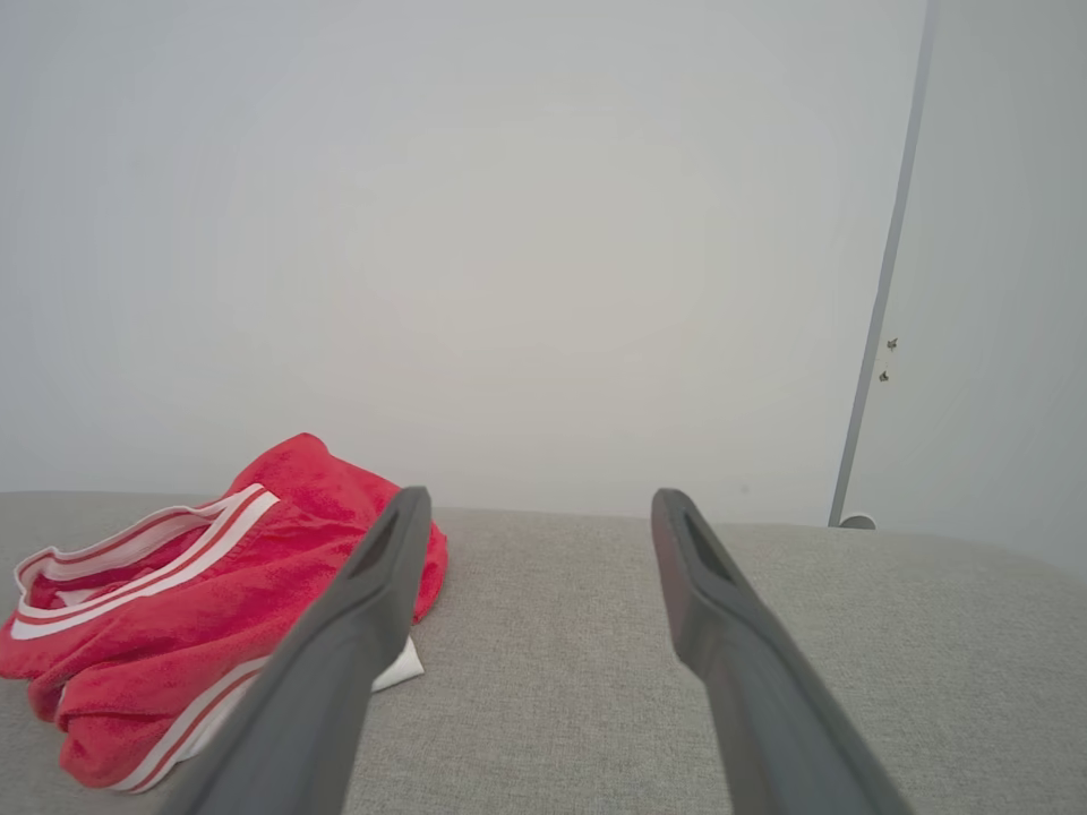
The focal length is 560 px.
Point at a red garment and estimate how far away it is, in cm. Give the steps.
Position in the image: (155, 615)
Edge pixels: (58, 724), (268, 451)
Span in the image = √((268 − 58)² + (724 − 451)²) = 344 px
Physical span ≈ 16.3 cm
Distance from the camera = focal length × physical span / span in the image = 560 × 16.3 / 344 = 26.5 cm
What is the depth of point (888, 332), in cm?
59.5
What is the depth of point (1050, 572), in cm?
41.9
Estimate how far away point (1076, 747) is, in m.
0.26
